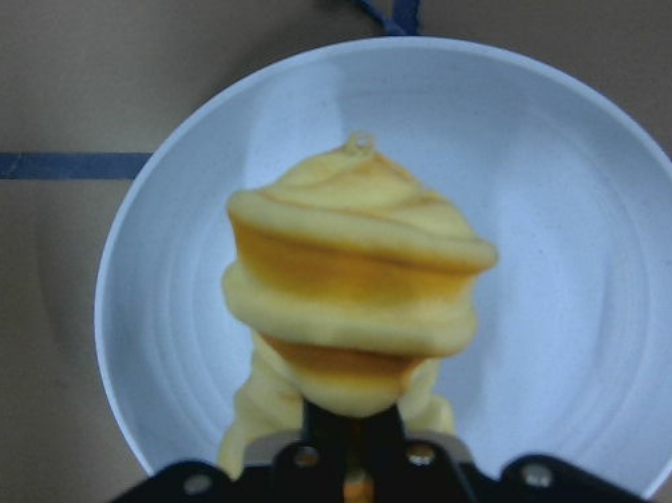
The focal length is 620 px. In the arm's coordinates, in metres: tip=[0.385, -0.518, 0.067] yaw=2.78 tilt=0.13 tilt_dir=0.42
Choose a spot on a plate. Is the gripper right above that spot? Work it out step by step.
Plate: pixel (564, 262)
Going straight down, the gripper lands at: (348, 302)
Gap right in the picture ≈ 0.074 m
Gap up in the picture ≈ 0.015 m
Picture right, in the arm's axes = (cos(yaw), sin(yaw)) = (cos(2.78), sin(2.78)) = (-0.935, 0.354)
Picture up, in the arm's axes = (-sin(yaw), cos(yaw)) = (-0.354, -0.935)
Move = gap right × picture right + gap up × picture up = 0.074 × (-0.935, 0.354) + 0.015 × (-0.354, -0.935) = (-0.074, 0.012) m
Target = tip + move = (0.385, -0.518) + (-0.074, 0.012) = (0.311, -0.506) m
Distance to move = √((-0.074)² + 0.012²) = 0.075 m
Lined up (within 0.02 m)? 0.075 ≥ 0.02, so no
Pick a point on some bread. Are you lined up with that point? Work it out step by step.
Bread: pixel (356, 276)
Going straight down, the gripper lands at: (348, 302)
Gap right in the picture ≈ 0.003 m
Gap up in the picture ≈ 0.046 m
Picture right, in the arm's axes = (cos(yaw), sin(yaw)) = (cos(2.78), sin(2.78)) = (-0.935, 0.354)
Picture up, in the arm's axes = (-sin(yaw), cos(yaw)) = (-0.354, -0.935)
Move = gap right × picture right + gap up × picture up = 0.003 × (-0.935, 0.354) + 0.046 × (-0.354, -0.935) = (-0.019, -0.042) m
Target = tip + move = (0.385, -0.518) + (-0.019, -0.042) = (0.366, -0.560) m
Distance to move = √((-0.019)² + (-0.042)²) = 0.046 m
Lined up (within 0.02 m)? 0.046 ≥ 0.02, so no
